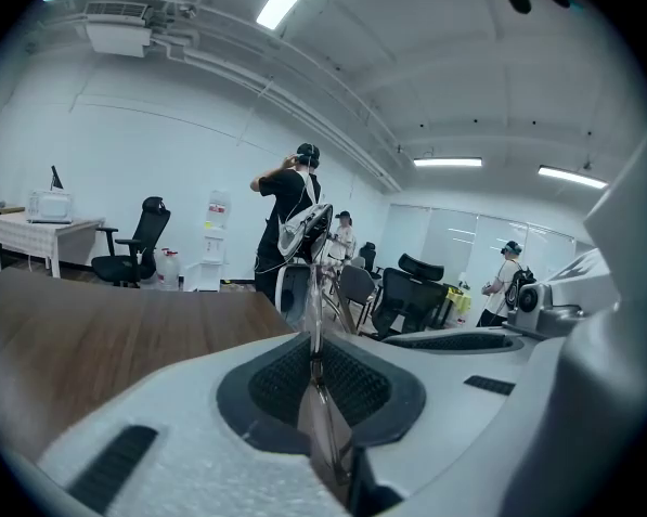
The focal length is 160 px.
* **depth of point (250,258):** 2.31 m
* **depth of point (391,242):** 4.11 m
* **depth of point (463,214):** 2.91 m
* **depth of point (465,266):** 2.82 m
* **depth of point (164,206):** 1.15 m
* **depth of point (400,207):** 3.99 m
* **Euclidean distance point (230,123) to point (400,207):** 4.07 m
